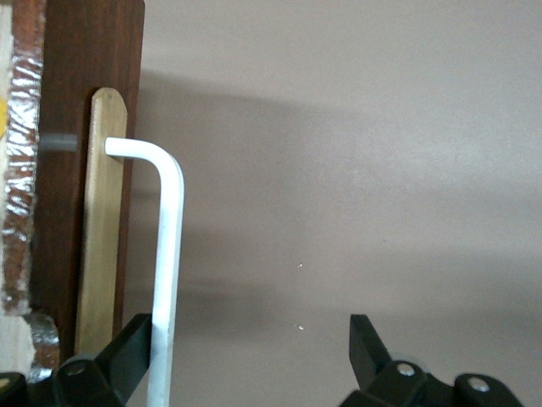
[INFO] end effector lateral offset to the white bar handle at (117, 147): 5.7 centimetres to the left
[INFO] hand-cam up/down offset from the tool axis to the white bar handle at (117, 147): 8.9 centimetres up
